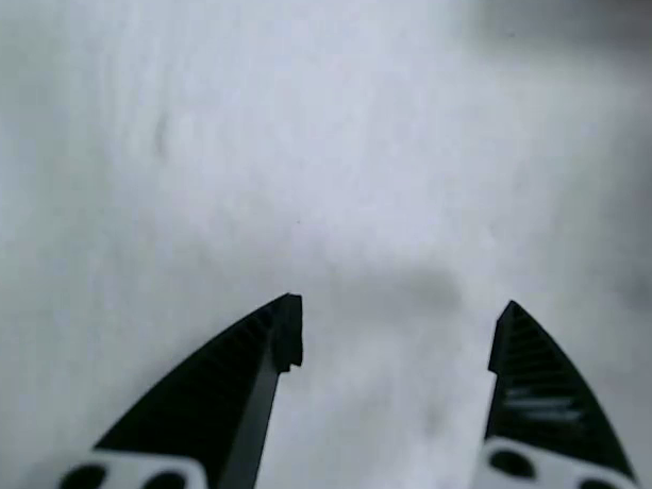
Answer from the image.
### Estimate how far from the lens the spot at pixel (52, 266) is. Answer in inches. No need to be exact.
6 in

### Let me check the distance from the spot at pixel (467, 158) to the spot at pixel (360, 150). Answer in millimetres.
33 mm

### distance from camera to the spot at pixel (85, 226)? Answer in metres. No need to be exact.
0.15 m

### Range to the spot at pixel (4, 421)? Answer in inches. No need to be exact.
6 in

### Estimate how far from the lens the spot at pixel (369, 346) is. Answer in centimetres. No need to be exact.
14 cm

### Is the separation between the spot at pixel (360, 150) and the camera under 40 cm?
yep

